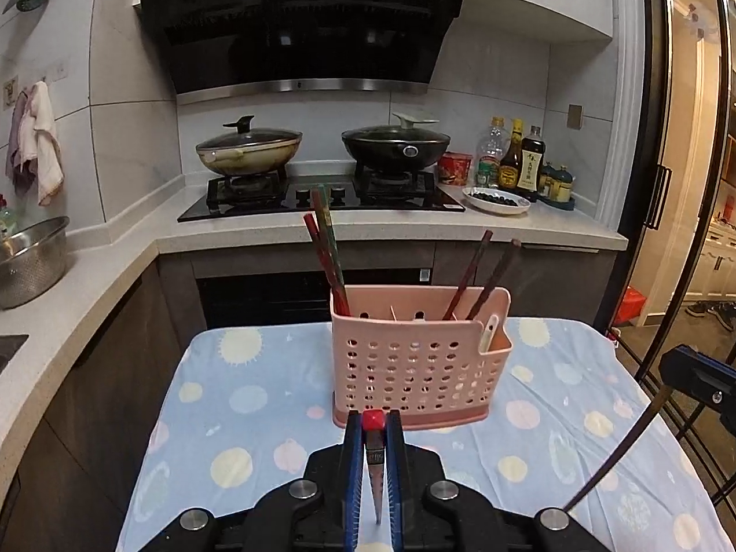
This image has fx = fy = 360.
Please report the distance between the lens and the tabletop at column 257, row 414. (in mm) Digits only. 392
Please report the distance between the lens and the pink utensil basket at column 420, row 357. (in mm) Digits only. 333
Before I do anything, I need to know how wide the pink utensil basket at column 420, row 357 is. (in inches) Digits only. 7.0
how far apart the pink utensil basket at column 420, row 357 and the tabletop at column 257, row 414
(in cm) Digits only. 20.2
